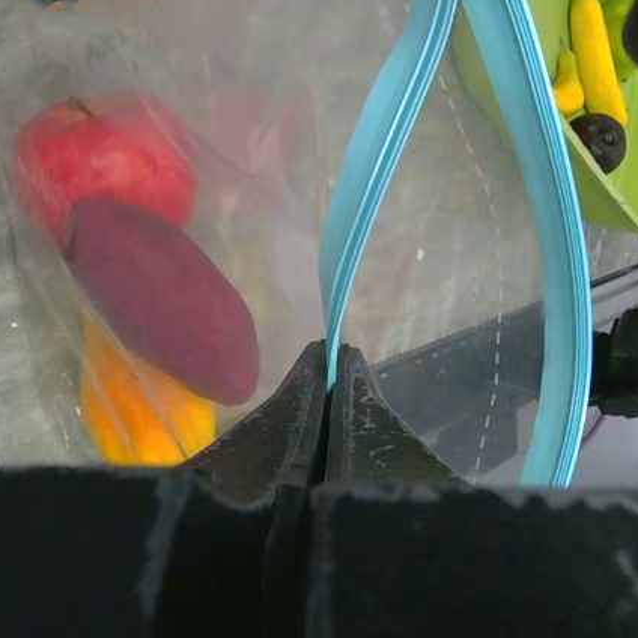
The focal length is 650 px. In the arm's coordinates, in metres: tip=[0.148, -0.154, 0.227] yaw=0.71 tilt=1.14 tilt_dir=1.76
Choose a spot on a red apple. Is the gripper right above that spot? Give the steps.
Red apple: pixel (98, 164)
Going straight down, the gripper lands at: (7, 320)
Gap right in the image ≈ 0.018 m
Gap up in the image ≈ 0.068 m
Image right, in the arm's axes = (cos(yaw), sin(yaw)) = (cos(0.71), sin(0.71)) = (0.758, 0.652)
Image up, in the arm's axes = (-sin(yaw), cos(yaw)) = (-0.652, 0.758)
Move = gap right × image right + gap up × image up = 0.018 × (0.758, 0.652) + 0.068 × (-0.652, 0.758) = (-0.031, 0.063) m
Target = tip + move = (0.148, -0.154) + (-0.031, 0.063) = (0.117, -0.091) m
Length of the move = √((-0.031)² + 0.063²) = 0.070 m
Lined up (within 0.02 m)? 0.070 ≥ 0.02, so no
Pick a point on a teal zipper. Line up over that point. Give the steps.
Teal zipper: pixel (391, 142)
Going straight down, the gripper lands at: (7, 320)
Gap right in the image ≈ -0.014 m, ignoring height (the point only appears right of the landing spot because of the viewpoint)
Gap up in the image ≈ 0.044 m
Image right, in the arm's axes = (cos(yaw), sin(yaw)) = (cos(0.71), sin(0.71)) = (0.758, 0.652)
Image up, in the arm's axes = (-sin(yaw), cos(yaw)) = (-0.652, 0.758)
Move = gap right × image right + gap up × image up = -0.014 × (0.758, 0.652) + 0.044 × (-0.652, 0.758) = (-0.039, 0.024) m
Target = tip + move = (0.148, -0.154) + (-0.039, 0.024) = (0.109, -0.130) m
Length of the move = √((-0.039)² + 0.024²) = 0.046 m
Lined up before moving (within 0.02 m)? 0.046 ≥ 0.02, so no
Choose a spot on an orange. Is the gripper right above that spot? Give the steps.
Orange: pixel (124, 405)
Going straight down, the gripper lands at: (7, 320)
Gap right in the image ≈ 0.036 m
Gap up in the image ≈ -0.038 m
Image right, in the arm's axes = (cos(yaw), sin(yaw)) = (cos(0.71), sin(0.71)) = (0.758, 0.652)
Image up, in the arm's axes = (-sin(yaw), cos(yaw)) = (-0.652, 0.758)
Move = gap right × image right + gap up × image up = 0.036 × (0.758, 0.652) + (-0.038) × (-0.652, 0.758) = (0.052, -0.005) m
Target = tip + move = (0.148, -0.154) + (0.052, -0.005) = (0.200, -0.159) m
Length of the move = √(0.052² + (-0.005)²) = 0.052 m
Lined up (within 0.02 m)? 0.052 ≥ 0.02, so no
